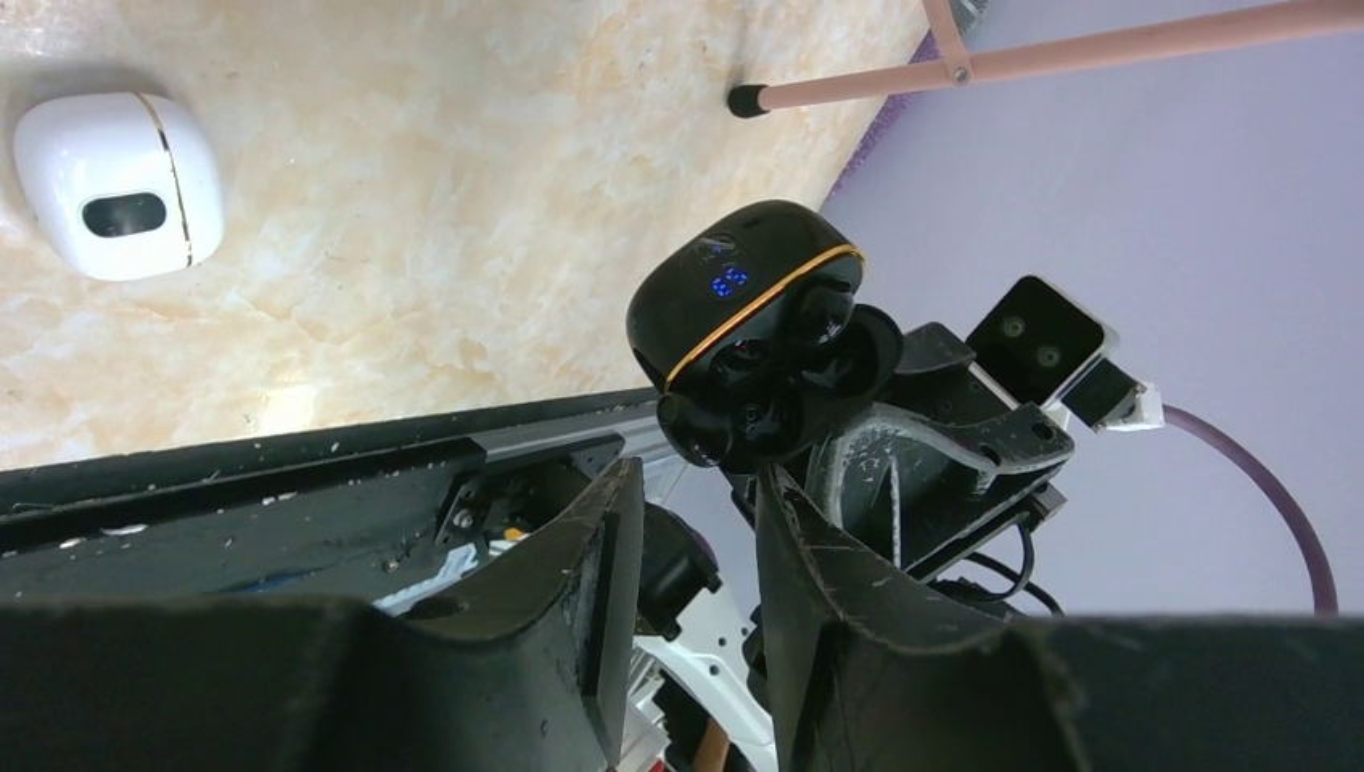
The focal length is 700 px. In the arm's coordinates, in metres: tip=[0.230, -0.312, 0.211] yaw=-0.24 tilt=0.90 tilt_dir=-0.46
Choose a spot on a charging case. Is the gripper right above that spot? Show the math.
Charging case: at (116, 164)
Where the gripper would land: (200, 102)
Gap right in the image ~ -0.031 m
Gap up in the image ~ 0.009 m (as if seen from straight overhead; perspective puts the point's pixel below the landing spot)
Image right, in the arm's axes = (cos(yaw), sin(yaw)) = (cos(-0.24), sin(-0.24)) = (0.971, -0.238)
Image up, in the arm's axes = (-sin(yaw), cos(yaw)) = (0.238, 0.971)
Move = gap right * image right + gap up * image up = -0.031 * (0.971, -0.238) + 0.009 * (0.238, 0.971) = (-0.028, 0.016) m
Goal = tip + move = (0.230, -0.312) + (-0.028, 0.016) = (0.202, -0.296) m
Distance to move = sqrt((-0.028)**2 + 0.016**2) = 0.032 m
Lined up (within 0.02 m)? 0.032 >= 0.02, so no
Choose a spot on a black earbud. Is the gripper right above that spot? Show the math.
Black earbud: at (698, 433)
Where the gripper would land: (200, 102)
Gap right in the image ~ 0.007 m
Gap up in the image ~ 0.006 m (as if seen from straight overhead; perspective puts the point's pixel below the landing spot)
Image right, in the arm's axes = (cos(yaw), sin(yaw)) = (cos(-0.24), sin(-0.24)) = (0.971, -0.238)
Image up, in the arm's axes = (-sin(yaw), cos(yaw)) = (0.238, 0.971)
Move = gap right * image right + gap up * image up = 0.007 * (0.971, -0.238) + 0.006 * (0.238, 0.971) = (0.008, 0.004) m
Goal = tip + move = (0.230, -0.312) + (0.008, 0.004) = (0.238, -0.308) m
Distance to move = sqrt(0.008**2 + 0.004**2) = 0.009 m
Lined up (within 0.02 m)? 0.009 < 0.02, so yes
